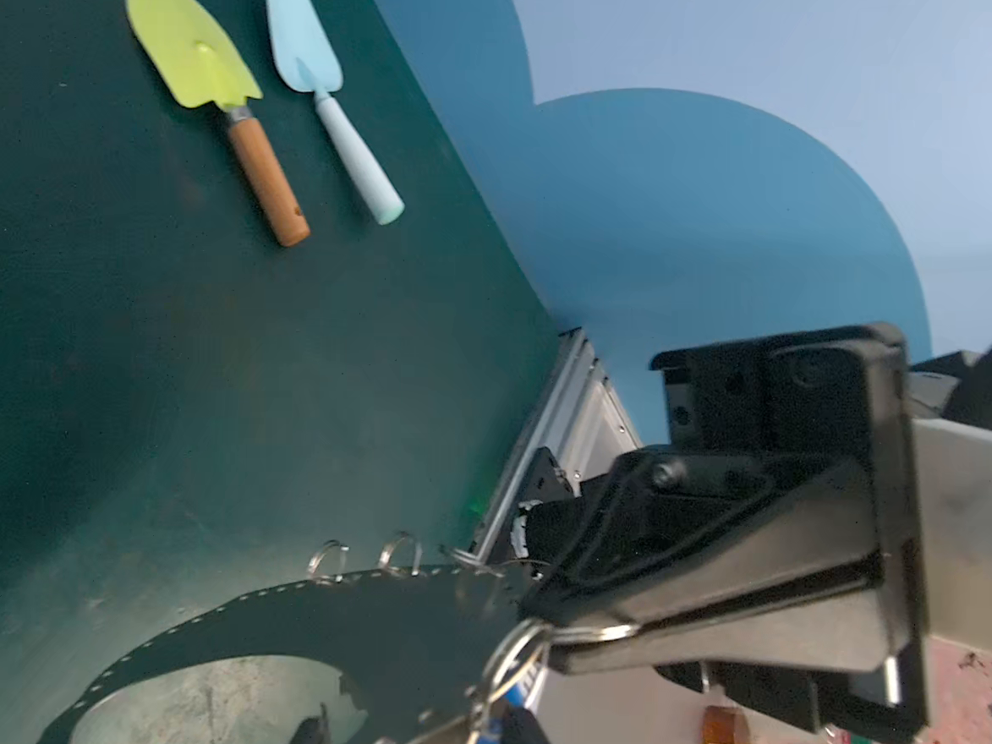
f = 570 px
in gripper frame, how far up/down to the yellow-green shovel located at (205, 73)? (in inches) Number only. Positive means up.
4.2

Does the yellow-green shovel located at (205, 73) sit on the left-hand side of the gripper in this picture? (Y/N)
Y

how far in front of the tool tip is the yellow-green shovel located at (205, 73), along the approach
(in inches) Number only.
14.7

